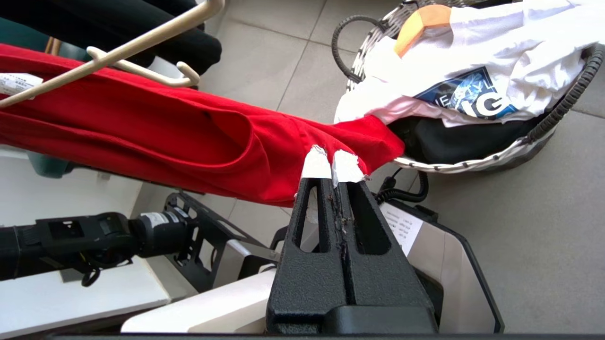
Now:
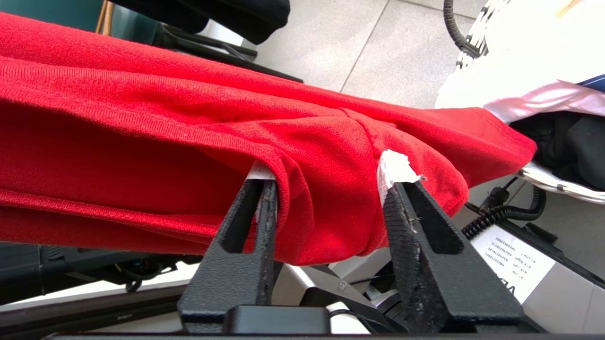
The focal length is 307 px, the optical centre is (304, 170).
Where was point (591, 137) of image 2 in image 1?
[426, 131]
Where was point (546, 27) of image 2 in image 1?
[395, 62]
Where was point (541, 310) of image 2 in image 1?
[418, 257]
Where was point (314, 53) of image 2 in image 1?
[249, 85]
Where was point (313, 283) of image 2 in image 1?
[249, 252]
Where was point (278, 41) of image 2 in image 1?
[217, 76]
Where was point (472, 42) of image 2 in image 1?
[355, 73]
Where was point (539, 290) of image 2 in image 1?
[415, 244]
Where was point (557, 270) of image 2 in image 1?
[424, 227]
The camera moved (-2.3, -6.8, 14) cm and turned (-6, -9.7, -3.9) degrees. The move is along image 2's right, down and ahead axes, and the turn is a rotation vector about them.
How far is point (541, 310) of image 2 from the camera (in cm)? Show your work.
Same point in image 1: (418, 257)
Lens distortion: small
Without the rotation = (418, 257) rotated by (6, 9.7, 3.9) degrees = (472, 238)
Shift in y = 238 − 310 = -72 px
Pixels from centre = 238 − 170 = 68 px
Depth = (focal length × move down − pixels from centre × move ahead) ÷ shift = (307 × (-6.8) − 68 × 14) ÷ (-72) = (-2087.6 − 952) ÷ (-72) = -3039.6 ÷ (-72) = 42.2 cm
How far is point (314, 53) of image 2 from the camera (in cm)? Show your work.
Same point in image 1: (249, 85)
Lens distortion: small
Without the rotation = (249, 85) rotated by (6, 9.7, 3.9) degrees = (308, 49)
Shift in x = 308 − 314 = -6 px, too small to triangulate
Depth ≈ 117.7 cm
